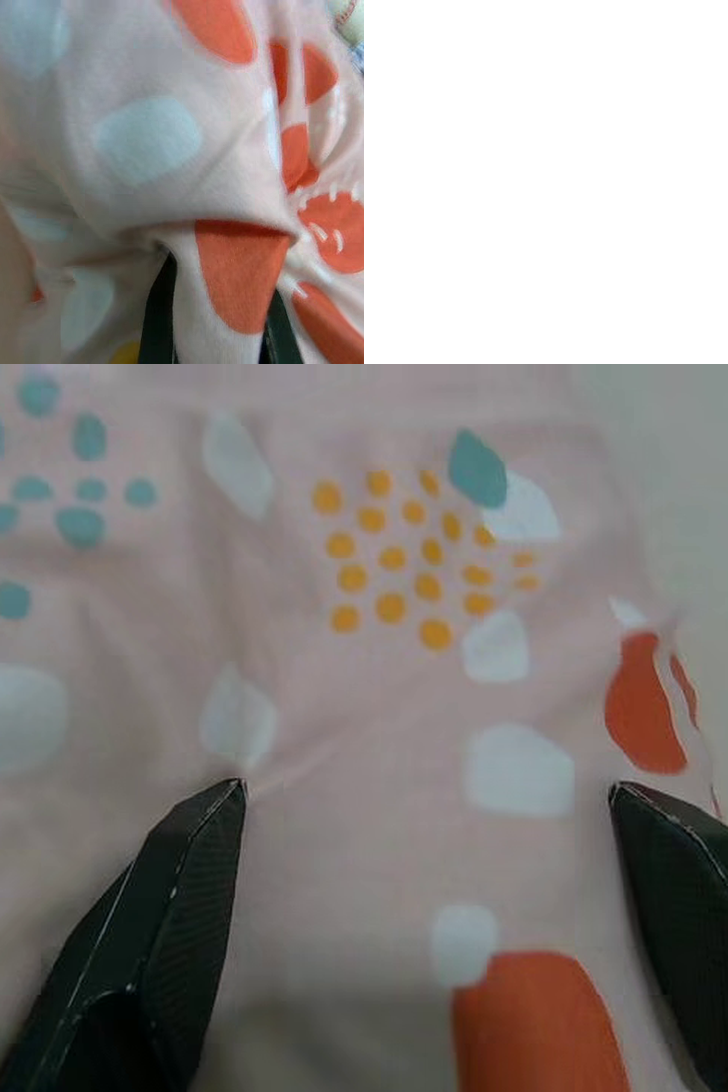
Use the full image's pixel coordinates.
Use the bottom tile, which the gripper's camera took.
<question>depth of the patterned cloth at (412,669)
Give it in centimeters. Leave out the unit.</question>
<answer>11.8</answer>
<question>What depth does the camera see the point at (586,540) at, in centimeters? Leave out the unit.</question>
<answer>14.0</answer>
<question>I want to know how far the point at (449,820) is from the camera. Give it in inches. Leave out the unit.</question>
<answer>4.0</answer>
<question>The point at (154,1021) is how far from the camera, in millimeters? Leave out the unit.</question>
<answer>68</answer>
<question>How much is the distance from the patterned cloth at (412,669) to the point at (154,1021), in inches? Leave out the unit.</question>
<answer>2.9</answer>
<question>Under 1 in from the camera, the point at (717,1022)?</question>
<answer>no</answer>
